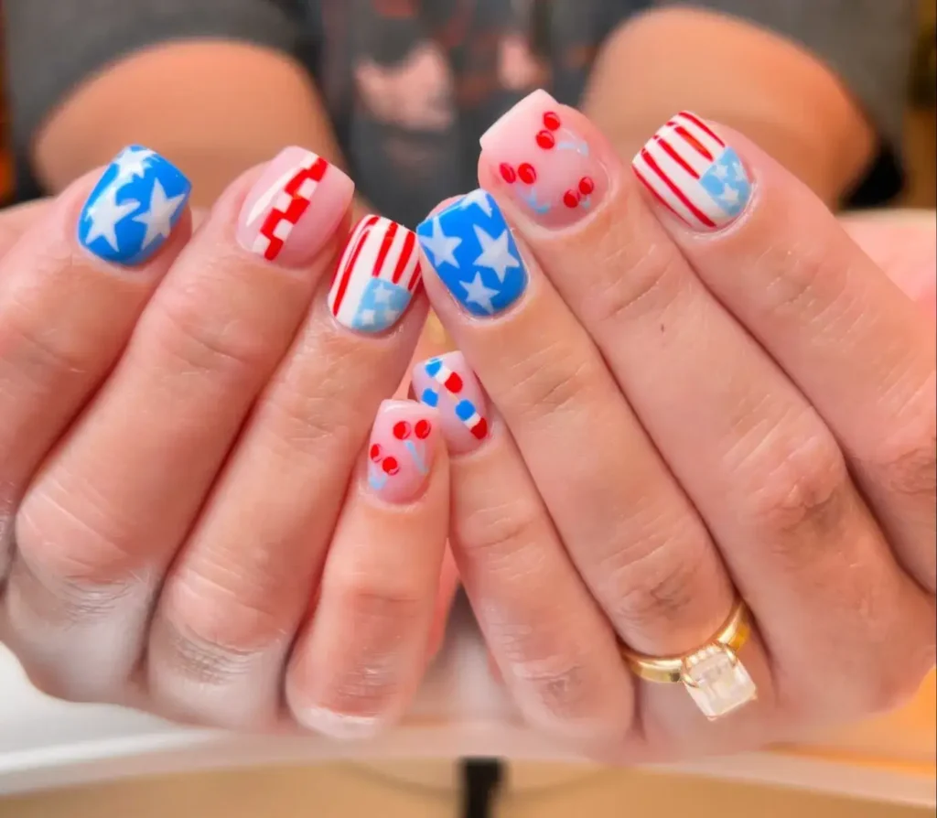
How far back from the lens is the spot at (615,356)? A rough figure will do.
around 6 inches

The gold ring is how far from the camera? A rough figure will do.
around 7 inches

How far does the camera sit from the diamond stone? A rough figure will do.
around 7 inches

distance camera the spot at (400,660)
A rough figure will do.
around 7 inches

